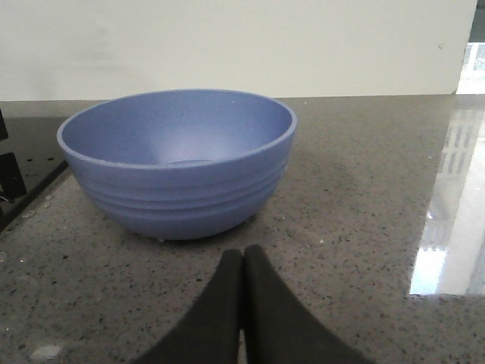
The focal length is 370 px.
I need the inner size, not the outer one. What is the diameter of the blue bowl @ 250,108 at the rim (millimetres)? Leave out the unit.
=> 142
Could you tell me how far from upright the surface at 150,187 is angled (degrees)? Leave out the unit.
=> 8
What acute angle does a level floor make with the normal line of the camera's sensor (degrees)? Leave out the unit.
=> 28
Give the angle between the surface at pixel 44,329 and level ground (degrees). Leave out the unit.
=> 0
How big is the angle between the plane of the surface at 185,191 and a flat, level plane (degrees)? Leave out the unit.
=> 78
